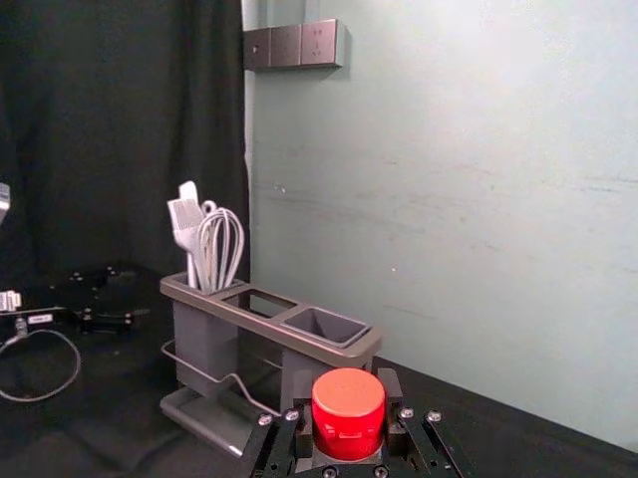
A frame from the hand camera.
What distance is there between the spot at pixel (116, 59) and the spot at pixel (343, 437)?
a) 93.7 cm b) 10.2 cm c) 21.4 cm d) 44.8 cm
Answer: a
I need to know which is nearer the camera, the spot at pixel (432, 82) or the spot at pixel (343, 437).
a) the spot at pixel (432, 82) b) the spot at pixel (343, 437)
Answer: b
Give me the direct distance from the spot at pixel (173, 86) to the spot at pixel (261, 76).
a) 21.5 cm b) 11.6 cm c) 39.6 cm
Answer: a
Where along the depth axis is the spot at pixel (173, 86), counting from the camera?
a) 91.4 cm b) 62.7 cm c) 194.4 cm d) 133.3 cm
Answer: a
Depth check: which is nearer the camera, the spot at pixel (261, 76) or the spot at pixel (116, 59)?
a) the spot at pixel (116, 59) b) the spot at pixel (261, 76)
Answer: a
What distance is the spot at pixel (356, 237) from the camera at?
a) 167.6 cm b) 92.4 cm c) 303.9 cm
Answer: b
What's the range from the camera to the spot at pixel (319, 166)?
a) 59.3 cm b) 94.2 cm
Answer: b
What's the spatial distance between the spot at pixel (432, 82) and the spot at pixel (319, 166)?
a) 310.6 cm b) 144.5 cm c) 31.3 cm d) 67.2 cm
Answer: c
